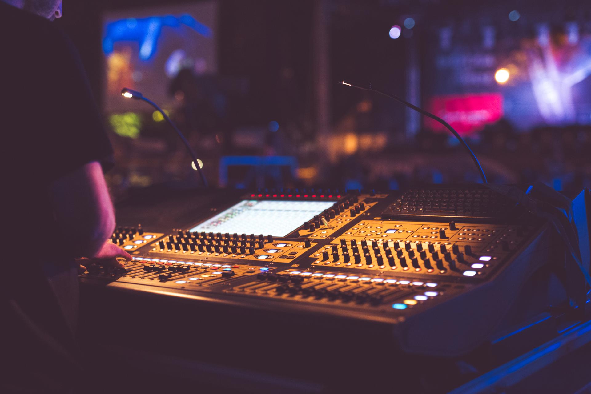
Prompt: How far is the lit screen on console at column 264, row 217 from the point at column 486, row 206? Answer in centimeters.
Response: Best guess: 54.2 cm.

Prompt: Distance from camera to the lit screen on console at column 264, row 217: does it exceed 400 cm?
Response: nope

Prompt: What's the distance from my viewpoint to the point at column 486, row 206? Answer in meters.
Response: That's 1.655 m.

